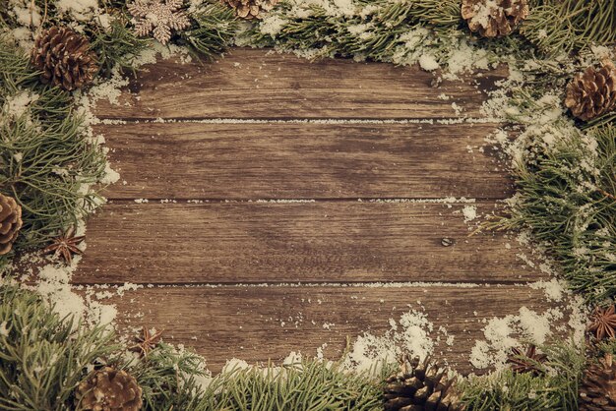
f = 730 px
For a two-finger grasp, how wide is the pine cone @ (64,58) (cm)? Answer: I'd say 6.5 cm.
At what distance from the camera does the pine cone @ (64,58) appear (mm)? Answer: It's about 684 mm away.
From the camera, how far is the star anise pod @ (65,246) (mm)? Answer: About 685 mm from the camera.
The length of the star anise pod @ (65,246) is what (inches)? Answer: Around 1.6 in, longest side.
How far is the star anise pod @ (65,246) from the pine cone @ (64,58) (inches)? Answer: Somewhere around 6.9 in.
